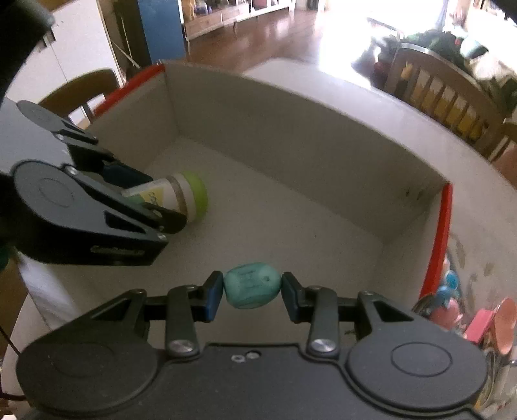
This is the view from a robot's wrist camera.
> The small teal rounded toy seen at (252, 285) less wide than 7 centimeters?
Yes.
